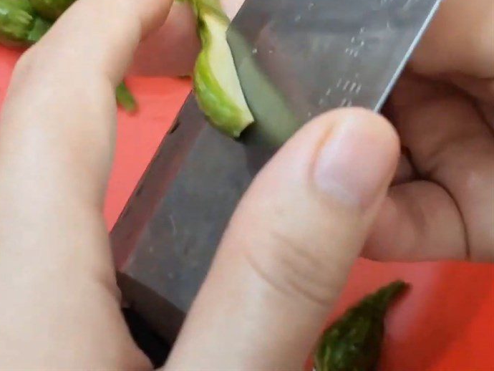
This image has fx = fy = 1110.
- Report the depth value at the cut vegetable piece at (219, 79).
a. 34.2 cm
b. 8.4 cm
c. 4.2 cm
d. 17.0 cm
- d. 17.0 cm
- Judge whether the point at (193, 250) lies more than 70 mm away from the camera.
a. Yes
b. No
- a. Yes
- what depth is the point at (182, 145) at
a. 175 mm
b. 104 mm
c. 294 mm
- a. 175 mm
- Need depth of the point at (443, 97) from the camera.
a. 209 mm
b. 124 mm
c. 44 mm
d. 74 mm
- a. 209 mm
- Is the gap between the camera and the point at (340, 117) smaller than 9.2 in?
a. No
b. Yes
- b. Yes
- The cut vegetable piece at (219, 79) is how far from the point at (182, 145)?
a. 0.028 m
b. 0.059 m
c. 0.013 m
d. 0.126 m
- c. 0.013 m
